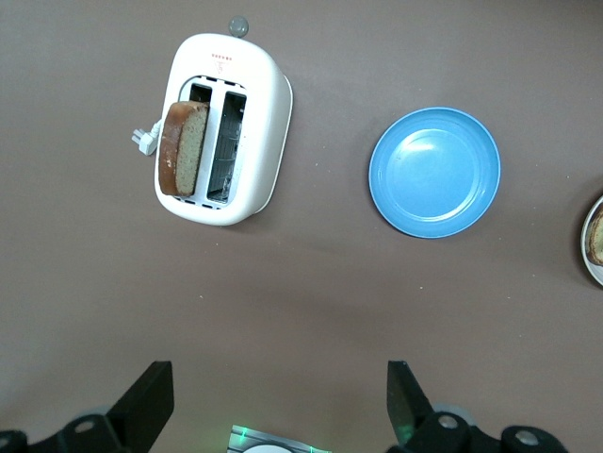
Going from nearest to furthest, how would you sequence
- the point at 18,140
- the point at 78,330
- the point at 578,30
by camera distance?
the point at 578,30 < the point at 18,140 < the point at 78,330

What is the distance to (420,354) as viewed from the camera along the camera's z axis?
0.637 meters

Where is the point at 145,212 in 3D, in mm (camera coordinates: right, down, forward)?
(-271, -30, 620)

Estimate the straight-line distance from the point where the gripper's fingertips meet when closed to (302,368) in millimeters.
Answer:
528

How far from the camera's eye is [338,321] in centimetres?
63.5

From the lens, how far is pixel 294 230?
60.9 cm

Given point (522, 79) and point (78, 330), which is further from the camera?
point (78, 330)

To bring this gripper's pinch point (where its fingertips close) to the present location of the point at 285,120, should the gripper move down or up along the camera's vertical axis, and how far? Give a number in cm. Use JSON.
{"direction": "up", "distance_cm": 22.3}

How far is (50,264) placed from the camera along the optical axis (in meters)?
0.651

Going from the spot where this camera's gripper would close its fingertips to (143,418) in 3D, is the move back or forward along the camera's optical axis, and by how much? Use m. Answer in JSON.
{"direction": "back", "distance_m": 0.041}

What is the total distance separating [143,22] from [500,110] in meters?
0.566

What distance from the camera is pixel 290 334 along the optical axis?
64.6 cm

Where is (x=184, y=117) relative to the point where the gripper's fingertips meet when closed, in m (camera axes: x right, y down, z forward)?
(-0.111, -0.176, 0.202)

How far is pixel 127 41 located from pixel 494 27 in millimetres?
557

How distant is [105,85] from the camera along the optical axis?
22.93 inches

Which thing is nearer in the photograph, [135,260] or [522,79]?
[522,79]

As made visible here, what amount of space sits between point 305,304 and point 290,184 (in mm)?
207

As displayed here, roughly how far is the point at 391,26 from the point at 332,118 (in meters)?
0.157

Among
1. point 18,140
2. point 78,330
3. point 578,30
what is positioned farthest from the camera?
point 78,330

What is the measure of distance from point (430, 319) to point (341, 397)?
0.216 meters

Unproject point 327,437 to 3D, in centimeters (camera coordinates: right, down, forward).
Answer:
(4.3, 38.9, 68.3)

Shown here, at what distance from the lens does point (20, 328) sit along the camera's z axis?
681mm

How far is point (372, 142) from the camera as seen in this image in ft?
1.880

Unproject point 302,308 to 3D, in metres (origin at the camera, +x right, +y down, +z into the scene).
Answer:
(-0.003, 0.134, 0.634)

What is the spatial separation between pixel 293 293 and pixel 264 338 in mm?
100

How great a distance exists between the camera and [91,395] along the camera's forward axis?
0.700 m
